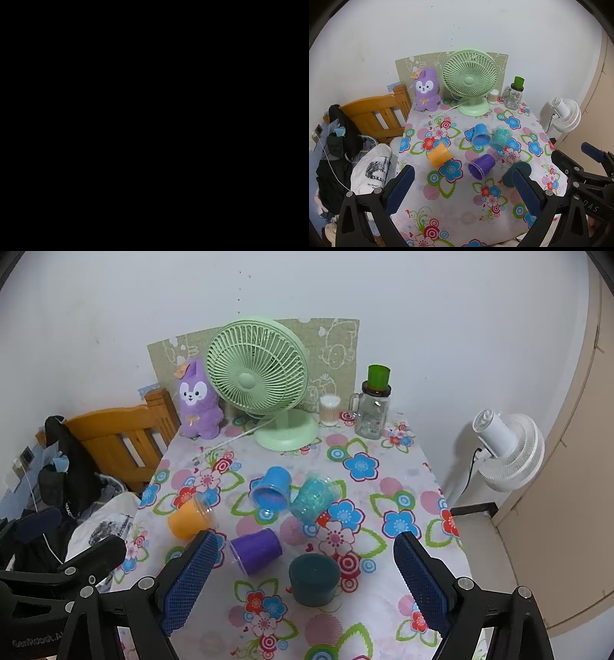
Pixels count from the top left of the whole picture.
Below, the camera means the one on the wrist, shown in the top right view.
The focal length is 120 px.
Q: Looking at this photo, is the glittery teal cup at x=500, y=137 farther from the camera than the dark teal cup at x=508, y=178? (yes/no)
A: yes
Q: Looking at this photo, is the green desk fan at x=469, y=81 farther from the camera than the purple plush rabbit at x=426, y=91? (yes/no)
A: no
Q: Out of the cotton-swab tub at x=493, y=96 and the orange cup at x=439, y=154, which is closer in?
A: the orange cup
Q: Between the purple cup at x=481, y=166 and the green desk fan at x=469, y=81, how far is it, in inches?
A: approx. 11.5 inches
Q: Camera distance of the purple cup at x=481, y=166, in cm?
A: approx. 33.7 centimeters
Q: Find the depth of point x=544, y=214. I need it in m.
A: approx. 0.045 meters
